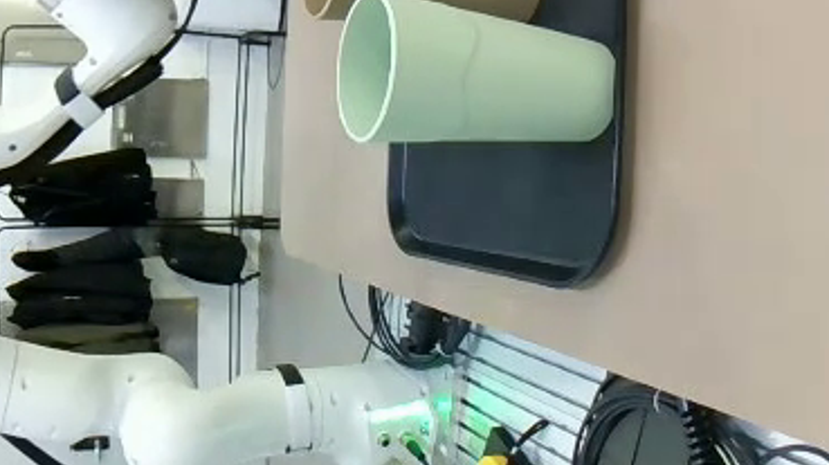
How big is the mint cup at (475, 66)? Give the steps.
Real span ≈ 17.0 cm
Opposite edges: (338, 66), (614, 66)
Span in the image = 614 - 338 = 276 px
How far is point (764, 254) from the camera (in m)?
0.386
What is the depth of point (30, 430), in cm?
87.1
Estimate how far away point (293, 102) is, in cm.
111.1
